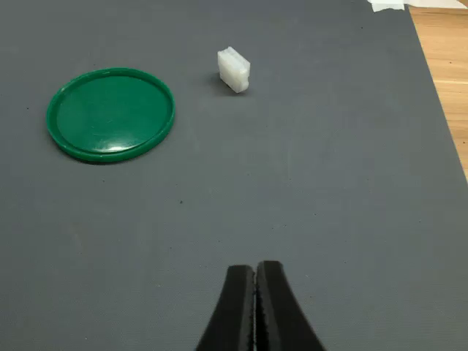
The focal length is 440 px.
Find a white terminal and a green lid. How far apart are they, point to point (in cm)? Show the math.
White terminal: pixel (234, 70), depth ≈ 32.5 cm
Green lid: pixel (110, 113), depth ≈ 31.8 cm
Difference in the image plane ≈ 9.4 cm
Depth difference = 32.5 - 31.8 = 0.7 cm
Total distance = √(difference in the image plane² + depth difference²) = √(9.4² + 0.7²) = 9.4 cm
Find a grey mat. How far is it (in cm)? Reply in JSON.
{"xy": [329, 183], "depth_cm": 29.0}
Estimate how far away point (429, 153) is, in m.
0.31
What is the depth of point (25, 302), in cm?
23.8
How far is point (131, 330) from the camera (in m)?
0.23
